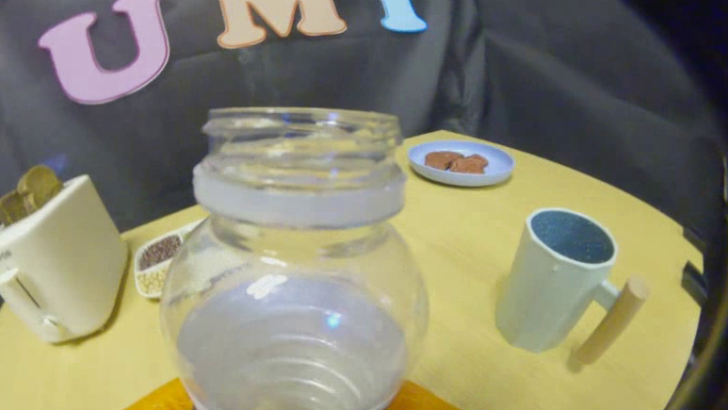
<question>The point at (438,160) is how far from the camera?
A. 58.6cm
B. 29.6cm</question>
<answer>A</answer>
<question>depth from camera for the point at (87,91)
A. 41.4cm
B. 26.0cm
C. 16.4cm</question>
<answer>A</answer>
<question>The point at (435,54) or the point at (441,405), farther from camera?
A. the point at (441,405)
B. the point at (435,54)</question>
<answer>B</answer>
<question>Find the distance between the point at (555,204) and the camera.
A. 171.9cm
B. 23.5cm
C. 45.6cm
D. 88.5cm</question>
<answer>C</answer>
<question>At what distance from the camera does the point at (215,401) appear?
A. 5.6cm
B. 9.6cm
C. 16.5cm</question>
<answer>A</answer>
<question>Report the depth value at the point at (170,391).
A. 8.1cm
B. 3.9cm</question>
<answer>A</answer>
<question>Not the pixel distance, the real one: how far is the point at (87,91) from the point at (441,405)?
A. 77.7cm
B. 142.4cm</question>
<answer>A</answer>
